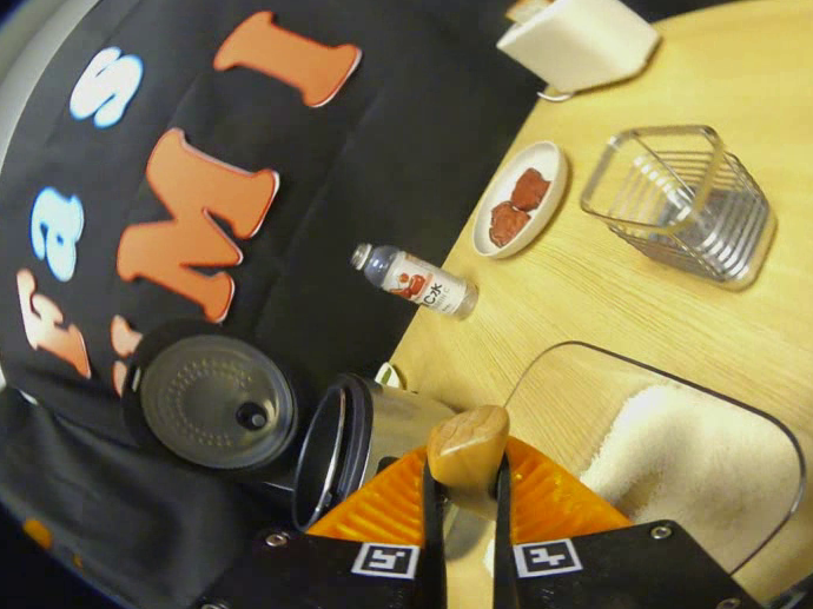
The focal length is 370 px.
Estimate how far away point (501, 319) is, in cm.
48.6
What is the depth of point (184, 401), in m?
0.335
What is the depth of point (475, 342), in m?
0.522
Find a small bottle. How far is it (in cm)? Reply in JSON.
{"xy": [412, 278], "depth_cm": 50.7}
